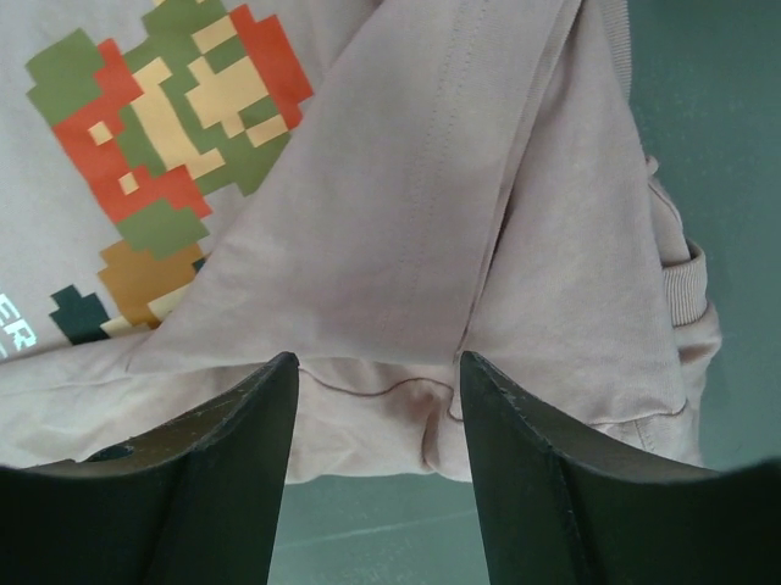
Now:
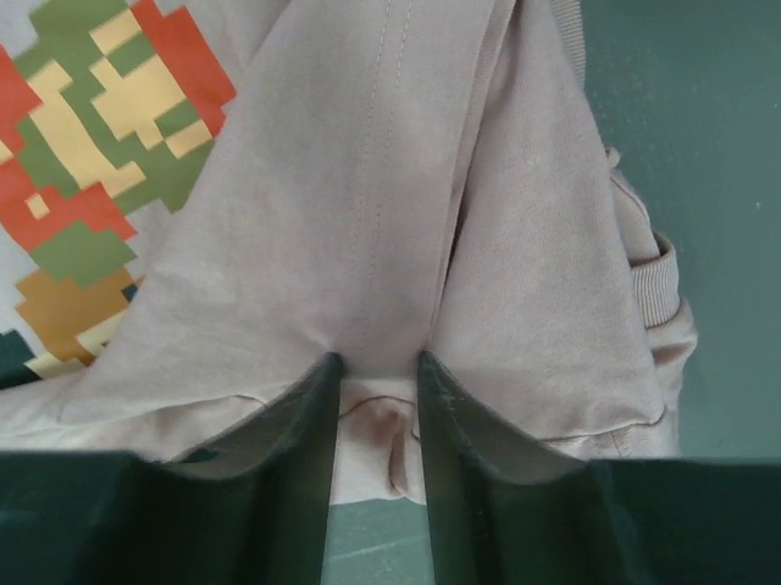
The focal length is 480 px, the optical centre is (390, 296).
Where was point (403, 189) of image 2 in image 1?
[458, 185]
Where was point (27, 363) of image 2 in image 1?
[102, 325]
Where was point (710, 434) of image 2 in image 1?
[730, 437]
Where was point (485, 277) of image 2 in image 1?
[527, 268]
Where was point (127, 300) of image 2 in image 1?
[195, 272]
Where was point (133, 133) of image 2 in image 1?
[219, 123]
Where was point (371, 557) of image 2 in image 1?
[395, 533]
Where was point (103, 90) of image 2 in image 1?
[197, 85]
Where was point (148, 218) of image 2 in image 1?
[223, 200]
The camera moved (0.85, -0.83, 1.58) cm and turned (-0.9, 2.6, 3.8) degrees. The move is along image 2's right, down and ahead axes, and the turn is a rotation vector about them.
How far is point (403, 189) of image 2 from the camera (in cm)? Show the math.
In image 1: (458, 185)
Lens distortion: small
Corrected for the turn = (458, 185) rotated by (0.9, -2.6, -3.8) degrees = (428, 174)
Disparity in x = 428 - 403 = 25 px
Pixels from centre = 428 - 390 = 38 px
Depth = (focal length * move right - pixels from centre * move ahead) / disparity = (480 * 0.85 - 38 * 1.58) / 25 = (408 - 60.04) / 25 = 347.96 / 25 = 13.9 cm
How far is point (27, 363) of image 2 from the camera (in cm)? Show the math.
In image 1: (102, 325)
Lens distortion: small
Corrected for the turn = (102, 325) rotated by (0.9, -2.6, -3.8) degrees = (74, 338)
Disparity in x = 74 - 27 = 47 px
Pixels from centre = 74 - 390 = -316 px
Depth = (focal length * move right - pixels from centre * move ahead) / disparity = (480 * 0.85 - (-316) * 1.58) / 47 = (408 - (-499.28)) / 47 = 907.28 / 47 = 19.3 cm
